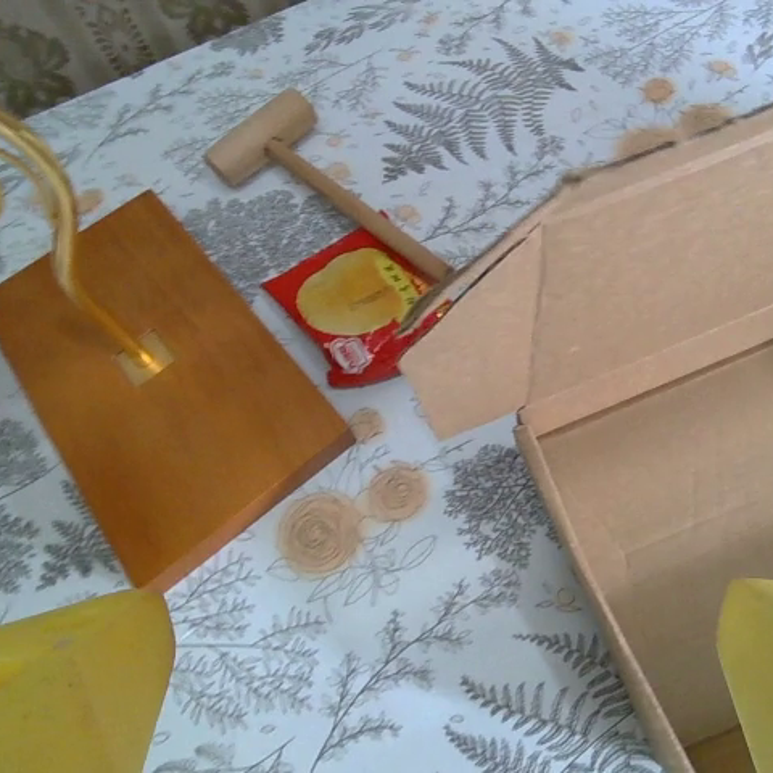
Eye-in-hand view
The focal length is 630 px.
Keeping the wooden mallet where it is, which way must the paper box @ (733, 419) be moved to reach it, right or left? left
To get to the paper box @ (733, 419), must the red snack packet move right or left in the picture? right
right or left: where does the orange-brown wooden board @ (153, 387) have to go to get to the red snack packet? right
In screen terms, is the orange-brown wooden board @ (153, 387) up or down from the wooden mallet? down
